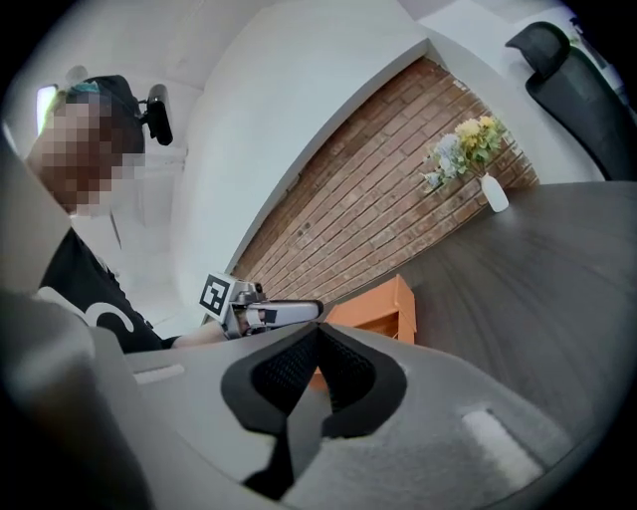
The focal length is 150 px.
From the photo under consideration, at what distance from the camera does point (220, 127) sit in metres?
0.767

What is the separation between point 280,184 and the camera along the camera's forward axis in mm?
691

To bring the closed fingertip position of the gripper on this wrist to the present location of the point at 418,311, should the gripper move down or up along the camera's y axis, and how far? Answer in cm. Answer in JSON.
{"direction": "down", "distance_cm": 8.4}

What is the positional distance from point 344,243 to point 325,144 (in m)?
0.491

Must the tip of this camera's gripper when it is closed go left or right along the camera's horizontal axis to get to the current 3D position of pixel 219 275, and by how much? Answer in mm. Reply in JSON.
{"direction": "left", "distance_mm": 142}

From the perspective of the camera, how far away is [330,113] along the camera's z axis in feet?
1.529

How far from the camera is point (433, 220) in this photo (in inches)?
20.33

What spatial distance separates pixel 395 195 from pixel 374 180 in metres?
0.109

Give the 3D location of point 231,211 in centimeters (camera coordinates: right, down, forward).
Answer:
(-59.3, -27.1, 90.7)

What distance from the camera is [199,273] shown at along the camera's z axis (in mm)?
1572

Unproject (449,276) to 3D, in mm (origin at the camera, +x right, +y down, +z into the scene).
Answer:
(327, 61, 309)

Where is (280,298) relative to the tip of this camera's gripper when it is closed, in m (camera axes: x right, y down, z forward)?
(-0.297, 0.300, 0.995)

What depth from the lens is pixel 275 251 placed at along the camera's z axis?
3.231 ft

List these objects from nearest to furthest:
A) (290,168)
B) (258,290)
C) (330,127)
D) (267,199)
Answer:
(258,290), (330,127), (290,168), (267,199)

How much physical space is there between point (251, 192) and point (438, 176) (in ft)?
2.847

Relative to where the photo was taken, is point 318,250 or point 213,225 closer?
point 318,250

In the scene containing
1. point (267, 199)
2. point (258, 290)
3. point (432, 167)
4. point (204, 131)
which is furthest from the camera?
point (204, 131)

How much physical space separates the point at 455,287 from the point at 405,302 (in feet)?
0.402

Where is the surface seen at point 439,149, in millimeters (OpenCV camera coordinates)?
(361, -309, 331)

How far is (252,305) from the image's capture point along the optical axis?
0.634ft

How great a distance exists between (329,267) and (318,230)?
0.208 m

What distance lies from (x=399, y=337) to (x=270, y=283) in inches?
41.17

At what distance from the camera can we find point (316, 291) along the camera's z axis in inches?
35.81

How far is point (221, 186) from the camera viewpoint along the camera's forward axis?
35.33 inches

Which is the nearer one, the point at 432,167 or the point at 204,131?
the point at 432,167

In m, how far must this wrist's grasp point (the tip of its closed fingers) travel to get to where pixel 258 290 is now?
0.177

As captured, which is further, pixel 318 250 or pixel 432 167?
pixel 318 250
